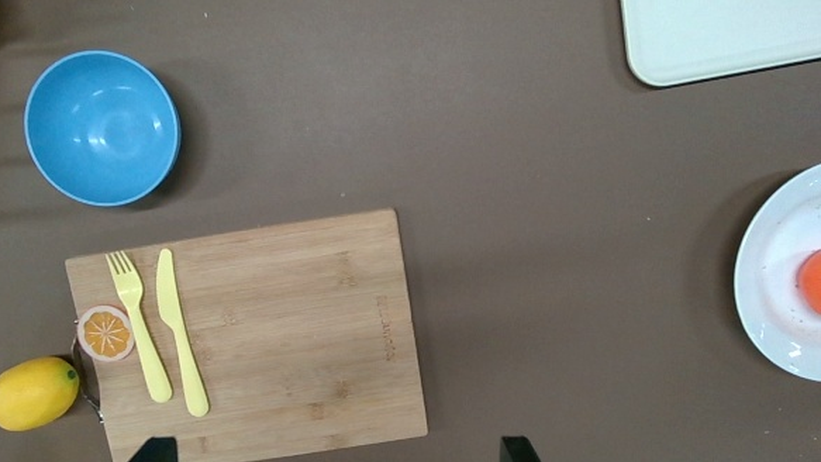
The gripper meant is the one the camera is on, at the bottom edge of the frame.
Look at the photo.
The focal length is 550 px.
Q: Please estimate how far the pale yellow plastic knife near x=168, y=296 lies ahead of the gripper tips along its pointing axis.
(A) 0.701 m
(B) 0.372 m
A: B
Q: If the gripper were to line up with the pale yellow plastic knife near x=168, y=296, would it shift left or right?
(A) right
(B) left
A: B
Q: how far is the wooden cutting board near x=296, y=307 away from the gripper tips
(A) 0.224 m
(B) 0.659 m
(C) 0.384 m
A: C
